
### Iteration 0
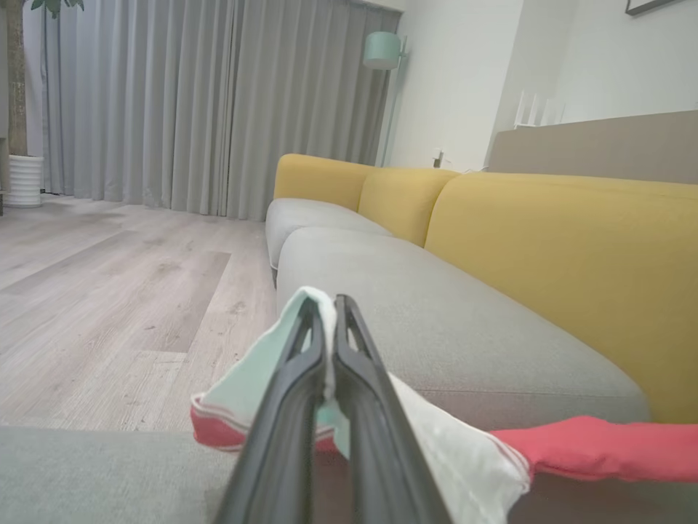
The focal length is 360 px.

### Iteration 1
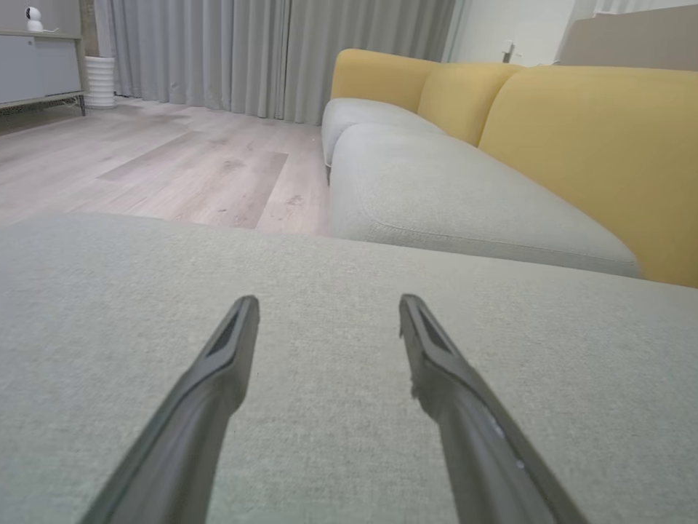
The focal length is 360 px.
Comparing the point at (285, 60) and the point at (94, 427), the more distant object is the point at (285, 60).
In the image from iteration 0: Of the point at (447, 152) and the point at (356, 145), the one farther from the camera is the point at (356, 145).
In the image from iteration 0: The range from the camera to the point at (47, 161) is 299 centimetres.
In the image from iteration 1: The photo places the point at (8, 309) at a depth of 23 centimetres.
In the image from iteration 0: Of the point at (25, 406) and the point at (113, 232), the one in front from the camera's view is the point at (25, 406).
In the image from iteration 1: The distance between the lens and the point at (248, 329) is 9 centimetres.
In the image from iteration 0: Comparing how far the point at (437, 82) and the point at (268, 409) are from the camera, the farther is the point at (437, 82).
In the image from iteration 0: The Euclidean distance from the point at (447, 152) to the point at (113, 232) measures 214 centimetres.
